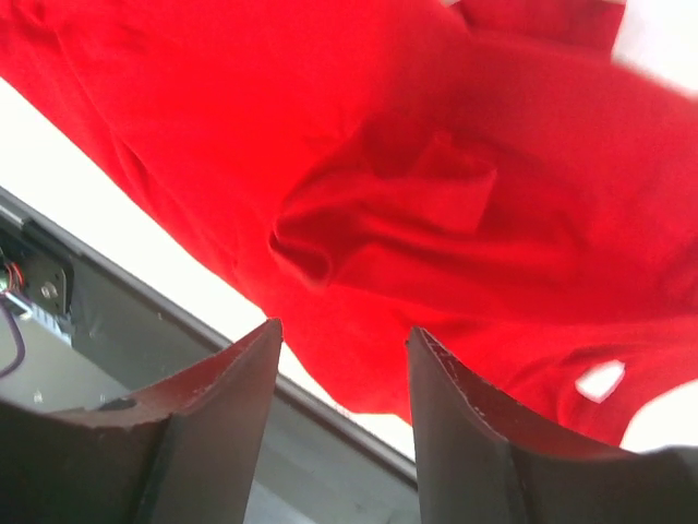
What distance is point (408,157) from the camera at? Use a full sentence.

The camera sees point (408,157) at a depth of 20.1 centimeters.

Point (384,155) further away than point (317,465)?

no

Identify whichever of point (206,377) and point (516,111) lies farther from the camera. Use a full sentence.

Checking point (206,377) against point (516,111), the farther from the camera turns out to be point (516,111).

